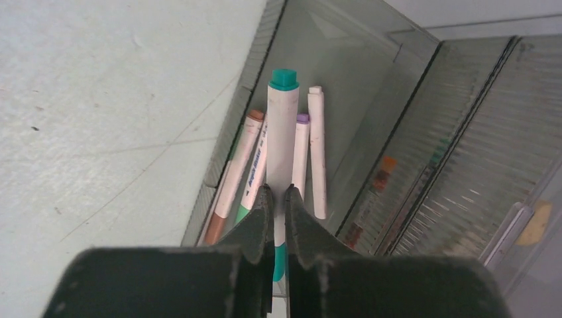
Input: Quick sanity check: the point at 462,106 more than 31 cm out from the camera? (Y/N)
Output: N
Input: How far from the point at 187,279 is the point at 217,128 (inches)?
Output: 8
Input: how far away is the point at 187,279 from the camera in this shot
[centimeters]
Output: 3
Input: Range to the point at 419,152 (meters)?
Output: 0.19
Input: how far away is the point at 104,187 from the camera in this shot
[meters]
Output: 0.22
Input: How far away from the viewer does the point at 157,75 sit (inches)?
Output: 8
